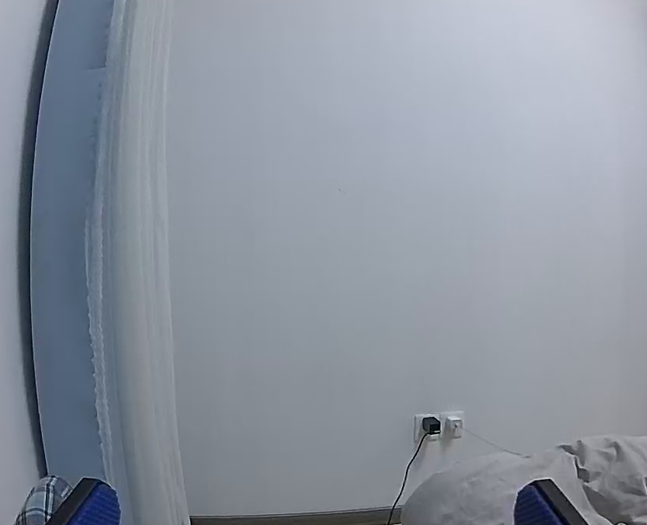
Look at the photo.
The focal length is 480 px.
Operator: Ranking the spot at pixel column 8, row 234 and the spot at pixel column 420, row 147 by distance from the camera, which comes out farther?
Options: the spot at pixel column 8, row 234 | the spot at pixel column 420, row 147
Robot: the spot at pixel column 420, row 147
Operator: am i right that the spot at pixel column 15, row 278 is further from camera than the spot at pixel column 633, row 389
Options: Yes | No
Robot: No
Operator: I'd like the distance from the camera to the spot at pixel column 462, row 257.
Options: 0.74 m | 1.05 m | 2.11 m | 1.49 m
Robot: 1.49 m
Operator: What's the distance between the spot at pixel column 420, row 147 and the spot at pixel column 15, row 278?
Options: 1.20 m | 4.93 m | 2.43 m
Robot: 1.20 m
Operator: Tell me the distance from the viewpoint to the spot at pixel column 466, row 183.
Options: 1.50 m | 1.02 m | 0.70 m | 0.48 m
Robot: 1.50 m
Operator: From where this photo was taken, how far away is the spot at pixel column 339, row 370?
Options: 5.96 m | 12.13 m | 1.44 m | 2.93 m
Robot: 1.44 m
